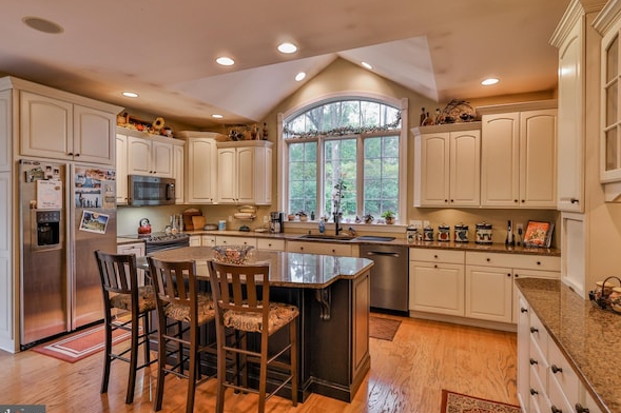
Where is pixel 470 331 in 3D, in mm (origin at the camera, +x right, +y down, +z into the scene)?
(1744, 1358, 3697)

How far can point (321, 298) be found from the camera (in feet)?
7.85

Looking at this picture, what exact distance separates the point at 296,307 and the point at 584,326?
5.29 feet

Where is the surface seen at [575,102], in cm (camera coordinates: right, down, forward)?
(147, -58, 188)

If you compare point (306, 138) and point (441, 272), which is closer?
point (441, 272)

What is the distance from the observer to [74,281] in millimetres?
3480

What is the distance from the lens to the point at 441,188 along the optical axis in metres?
4.15

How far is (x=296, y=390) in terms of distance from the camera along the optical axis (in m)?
2.35

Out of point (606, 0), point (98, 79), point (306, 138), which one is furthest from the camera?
point (306, 138)

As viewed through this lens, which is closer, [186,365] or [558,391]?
[558,391]

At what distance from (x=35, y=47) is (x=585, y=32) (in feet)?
12.6

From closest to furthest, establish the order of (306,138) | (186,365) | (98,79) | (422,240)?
(186,365) → (98,79) → (422,240) → (306,138)

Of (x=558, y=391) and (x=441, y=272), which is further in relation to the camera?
(x=441, y=272)

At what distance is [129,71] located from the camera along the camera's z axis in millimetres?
3284

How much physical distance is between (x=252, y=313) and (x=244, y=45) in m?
2.07

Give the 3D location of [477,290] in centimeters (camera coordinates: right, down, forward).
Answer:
(182, 91, 370)

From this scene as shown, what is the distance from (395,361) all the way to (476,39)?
9.05 ft

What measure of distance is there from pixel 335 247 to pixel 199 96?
8.61ft

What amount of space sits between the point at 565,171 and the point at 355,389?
2.03m

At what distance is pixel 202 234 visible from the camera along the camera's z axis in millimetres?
5376

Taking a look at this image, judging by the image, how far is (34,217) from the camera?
10.4 feet

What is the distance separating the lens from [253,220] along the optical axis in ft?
18.8

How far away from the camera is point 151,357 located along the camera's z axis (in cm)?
302
